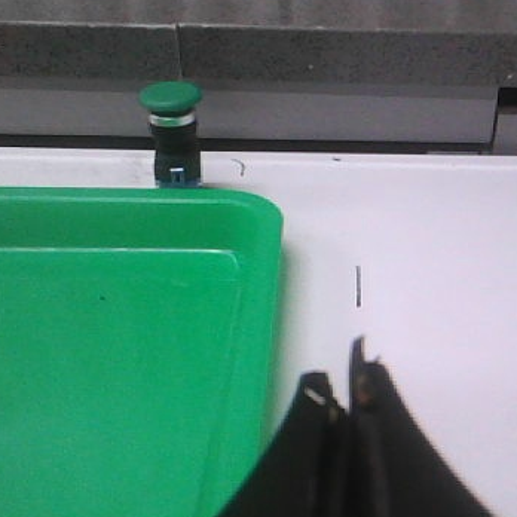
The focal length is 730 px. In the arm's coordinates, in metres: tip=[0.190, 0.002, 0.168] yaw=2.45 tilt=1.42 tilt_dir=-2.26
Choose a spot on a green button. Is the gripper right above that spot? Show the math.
Green button: at (171, 129)
Spot straight below the gripper: below the image
Error right in the image ≈ -0.106 m
Error up in the image ≈ 0.327 m
Image right, in the arm's axes = (cos(yaw), sin(yaw)) = (cos(2.45), sin(2.45)) = (-0.770, 0.638)
Image up, in the arm's axes = (-sin(yaw), cos(yaw)) = (-0.638, -0.770)
Move = error right × image right + error up × image up = -0.106 × (-0.770, 0.638) + 0.327 × (-0.638, -0.770) = (-0.127, -0.319) m
Goal = tip + move = (0.190, 0.002) + (-0.127, -0.319) = (0.063, -0.317) m
Distance to move = √((-0.127)² + (-0.319)²) = 0.343 m
Lined up (within 0.02 m)? 0.343 ≥ 0.02, so no
